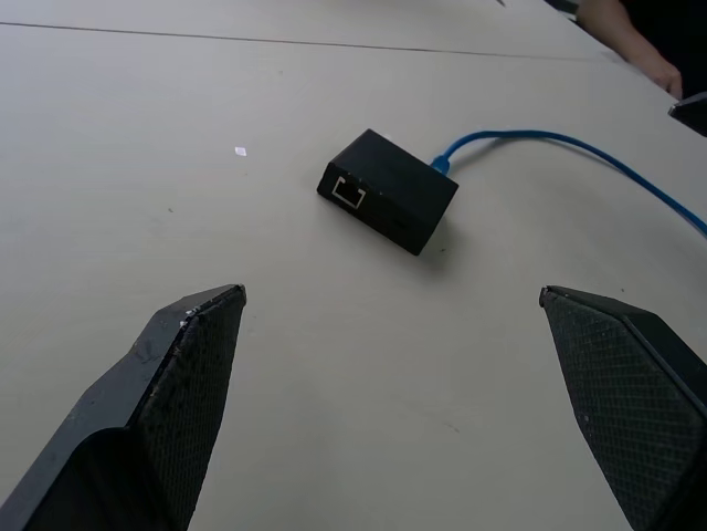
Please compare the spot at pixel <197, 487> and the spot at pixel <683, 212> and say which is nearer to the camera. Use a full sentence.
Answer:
Looking at the spot at pixel <197, 487> and the spot at pixel <683, 212>, the camera sits closer to the spot at pixel <197, 487>.
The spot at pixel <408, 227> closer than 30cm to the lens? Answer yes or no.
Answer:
Yes
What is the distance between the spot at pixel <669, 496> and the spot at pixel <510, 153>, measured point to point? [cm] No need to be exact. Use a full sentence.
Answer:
The actual distance between the spot at pixel <669, 496> and the spot at pixel <510, 153> is close to 26cm.
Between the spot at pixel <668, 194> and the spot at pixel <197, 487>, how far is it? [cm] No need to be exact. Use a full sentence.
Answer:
Taking depth into account, the spot at pixel <197, 487> and the spot at pixel <668, 194> are 40cm apart.
